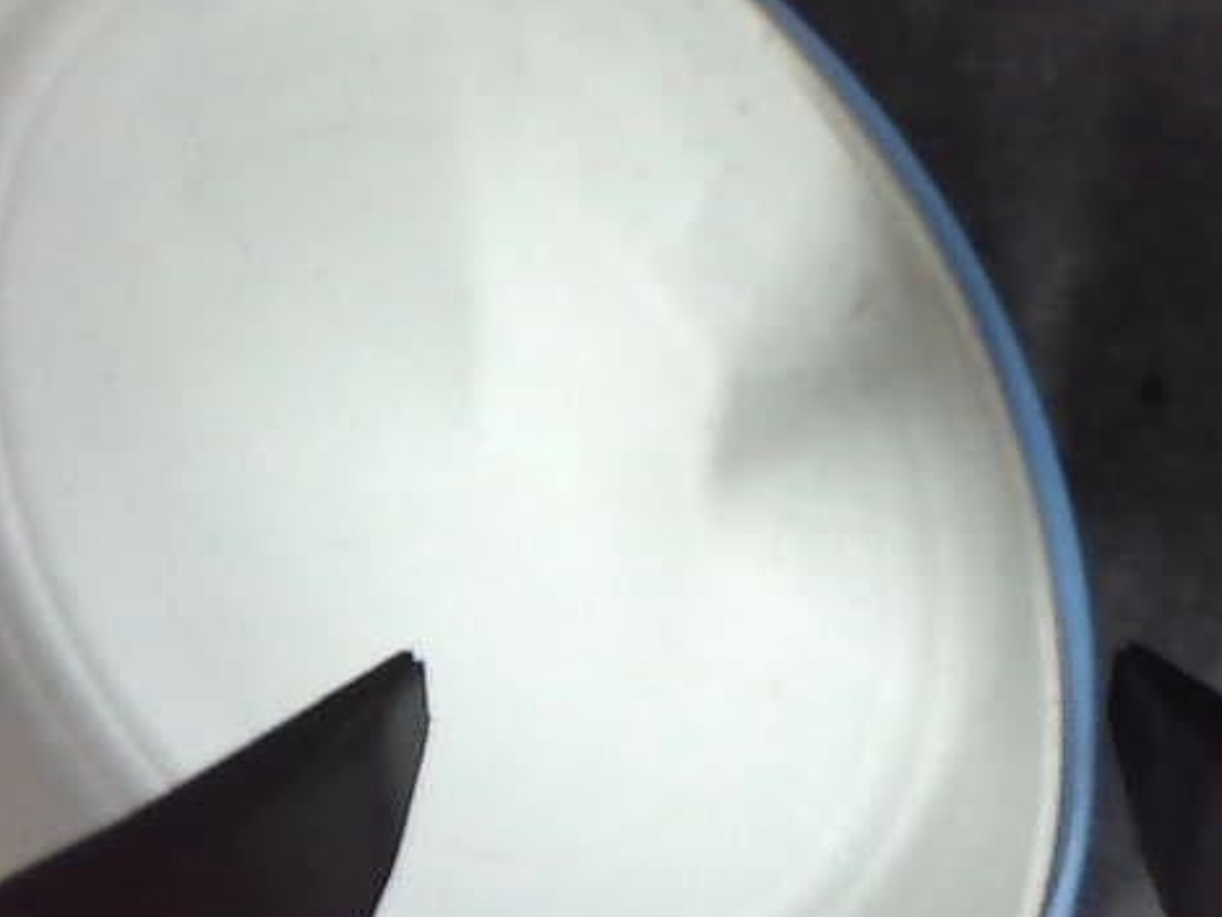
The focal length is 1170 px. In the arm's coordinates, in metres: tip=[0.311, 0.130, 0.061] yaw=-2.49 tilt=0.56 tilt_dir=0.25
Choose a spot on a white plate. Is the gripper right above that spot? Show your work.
White plate: pixel (418, 272)
Where the gripper would land: (899, 601)
Gap right in the picture ≈ -0.078 m
Gap up in the picture ≈ 0.039 m
Picture right, in the arm's axes = (cos(yaw), sin(yaw)) = (cos(-2.49), sin(-2.49)) = (-0.795, -0.606)
Picture up, in the arm's axes = (-sin(yaw), cos(yaw)) = (0.606, -0.795)
Move = gap right × picture right + gap up × picture up = -0.078 × (-0.795, -0.606) + 0.039 × (0.606, -0.795) = (0.086, 0.016) m
New position = tip + move = (0.311, 0.130) + (0.086, 0.016) = (0.397, 0.146) m
Length of the move = √(0.086² + 0.016²) = 0.087 m
Lined up (within 0.02 m)? 0.087 ≥ 0.02, so no
